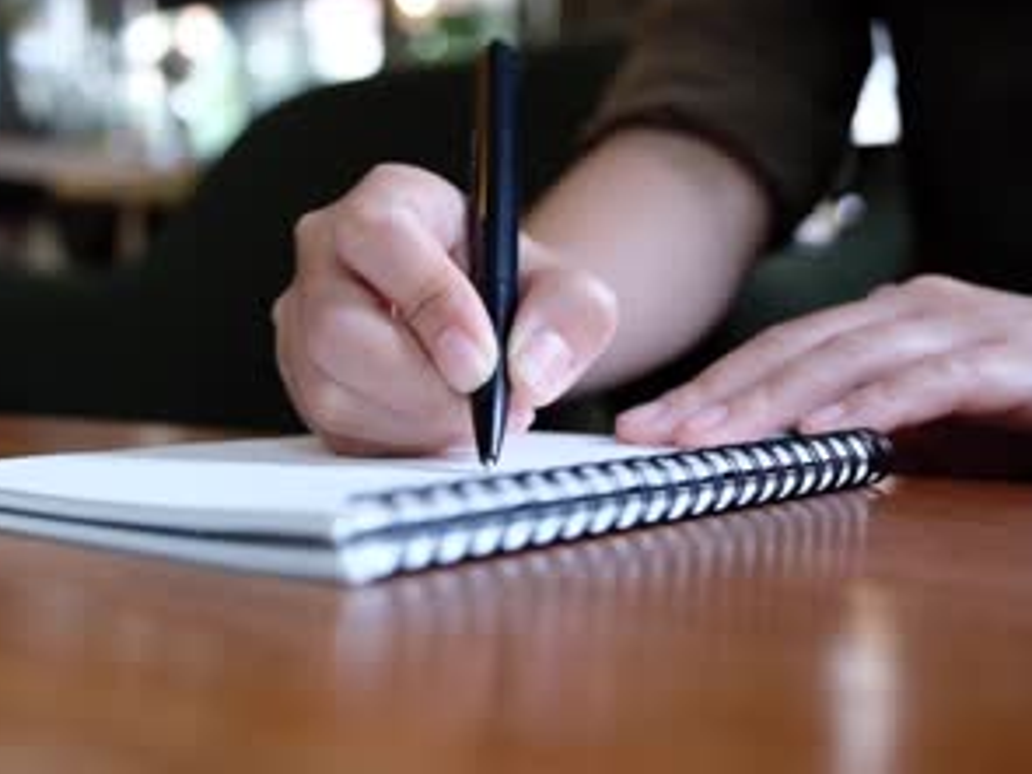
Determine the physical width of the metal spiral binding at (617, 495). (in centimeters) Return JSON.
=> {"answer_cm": 1.6}
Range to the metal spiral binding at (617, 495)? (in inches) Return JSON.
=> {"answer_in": 24.6}
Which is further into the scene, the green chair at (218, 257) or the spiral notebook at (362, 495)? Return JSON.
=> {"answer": "green chair"}
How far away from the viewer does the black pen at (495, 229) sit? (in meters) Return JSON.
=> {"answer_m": 0.686}
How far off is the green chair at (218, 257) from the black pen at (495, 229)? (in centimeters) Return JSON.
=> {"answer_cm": 75.6}
